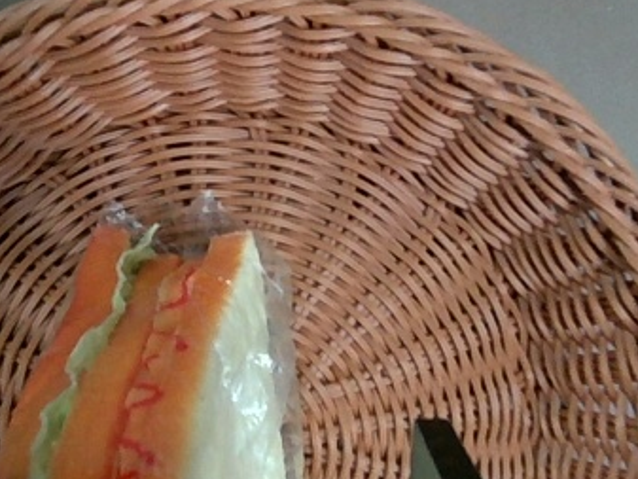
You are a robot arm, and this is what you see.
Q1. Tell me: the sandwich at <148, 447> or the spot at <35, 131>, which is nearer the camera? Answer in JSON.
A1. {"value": "sandwich at <148, 447>"}

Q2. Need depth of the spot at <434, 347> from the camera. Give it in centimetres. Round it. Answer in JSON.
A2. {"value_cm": 25}

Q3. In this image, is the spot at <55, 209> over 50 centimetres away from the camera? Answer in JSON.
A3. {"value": false}

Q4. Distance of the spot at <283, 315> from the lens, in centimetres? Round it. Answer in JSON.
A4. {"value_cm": 21}

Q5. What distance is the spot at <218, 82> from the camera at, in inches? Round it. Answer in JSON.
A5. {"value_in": 9}

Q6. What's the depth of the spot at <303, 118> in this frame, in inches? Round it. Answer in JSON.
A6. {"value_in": 10}

